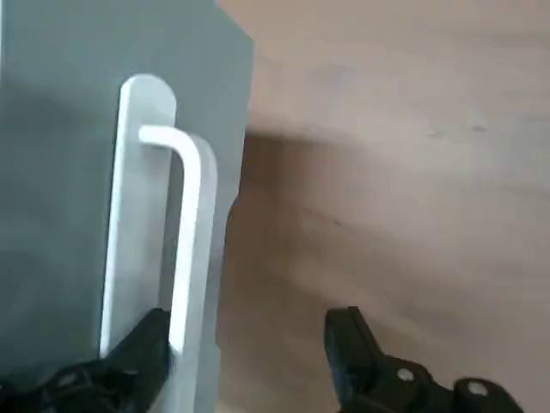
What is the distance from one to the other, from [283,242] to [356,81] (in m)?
0.191

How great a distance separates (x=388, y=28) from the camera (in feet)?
1.082

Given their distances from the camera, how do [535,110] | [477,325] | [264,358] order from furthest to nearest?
1. [264,358]
2. [477,325]
3. [535,110]

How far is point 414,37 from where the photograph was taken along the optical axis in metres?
0.321

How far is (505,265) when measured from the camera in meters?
0.301

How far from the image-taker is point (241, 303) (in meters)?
0.409

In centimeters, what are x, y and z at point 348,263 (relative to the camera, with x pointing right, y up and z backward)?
(7.6, -5.8, -35.7)

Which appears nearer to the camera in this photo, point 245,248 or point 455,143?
point 455,143

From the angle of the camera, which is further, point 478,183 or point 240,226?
point 240,226

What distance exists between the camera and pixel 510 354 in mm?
302

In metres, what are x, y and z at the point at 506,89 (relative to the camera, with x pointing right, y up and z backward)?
(0.205, 0.107, -0.294)

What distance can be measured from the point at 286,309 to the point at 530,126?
0.300 metres

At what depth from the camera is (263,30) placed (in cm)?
38.2

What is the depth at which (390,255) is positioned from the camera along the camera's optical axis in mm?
339

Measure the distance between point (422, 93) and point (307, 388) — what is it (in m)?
0.342

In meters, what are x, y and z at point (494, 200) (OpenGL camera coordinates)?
(0.199, 0.009, -0.302)

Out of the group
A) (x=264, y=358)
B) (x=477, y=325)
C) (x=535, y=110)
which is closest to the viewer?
(x=535, y=110)

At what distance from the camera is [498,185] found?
30.0 centimetres

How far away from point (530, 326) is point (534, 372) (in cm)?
4.1

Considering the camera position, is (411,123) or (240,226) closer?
(411,123)

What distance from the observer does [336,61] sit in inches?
13.84

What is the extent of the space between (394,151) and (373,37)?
0.387 ft
